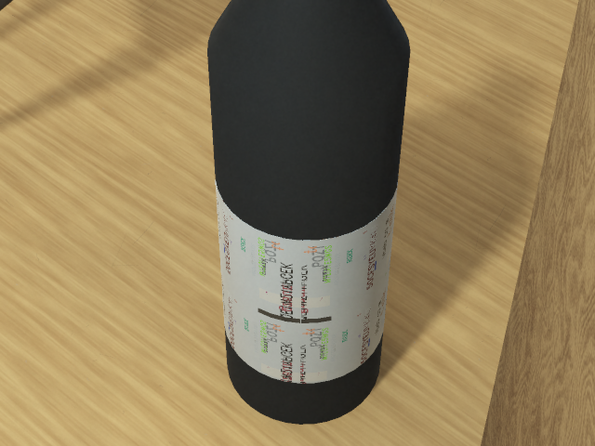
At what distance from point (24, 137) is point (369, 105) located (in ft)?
1.25

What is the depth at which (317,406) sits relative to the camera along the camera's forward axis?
667 mm

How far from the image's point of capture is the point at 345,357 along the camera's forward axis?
25.24 inches

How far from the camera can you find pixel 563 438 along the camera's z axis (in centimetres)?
37.0

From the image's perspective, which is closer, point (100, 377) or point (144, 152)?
point (100, 377)

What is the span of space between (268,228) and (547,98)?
0.36 meters

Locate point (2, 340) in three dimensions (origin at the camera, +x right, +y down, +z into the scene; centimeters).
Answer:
(-17.1, 6.8, 71.6)

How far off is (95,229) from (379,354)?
0.676ft

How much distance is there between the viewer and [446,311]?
732 mm

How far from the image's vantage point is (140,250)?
0.76 m

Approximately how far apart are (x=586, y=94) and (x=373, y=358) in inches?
12.35

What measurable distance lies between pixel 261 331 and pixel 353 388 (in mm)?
75

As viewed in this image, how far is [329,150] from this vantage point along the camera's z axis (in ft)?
1.71

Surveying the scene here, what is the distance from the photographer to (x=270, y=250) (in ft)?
1.88

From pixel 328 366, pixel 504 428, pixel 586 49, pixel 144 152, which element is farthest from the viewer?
pixel 144 152

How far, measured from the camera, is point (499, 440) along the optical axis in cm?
53.7

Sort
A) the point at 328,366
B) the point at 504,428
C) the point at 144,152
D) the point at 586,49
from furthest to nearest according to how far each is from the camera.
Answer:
the point at 144,152
the point at 328,366
the point at 504,428
the point at 586,49

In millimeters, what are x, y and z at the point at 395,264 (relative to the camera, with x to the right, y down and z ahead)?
(60, 25, 756)

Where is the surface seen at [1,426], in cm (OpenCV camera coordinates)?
(-16.2, 11.2, 67.7)

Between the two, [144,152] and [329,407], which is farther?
[144,152]

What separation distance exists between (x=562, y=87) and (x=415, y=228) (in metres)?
0.35

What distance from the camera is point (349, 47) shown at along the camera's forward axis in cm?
50.0

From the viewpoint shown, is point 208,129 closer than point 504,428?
No
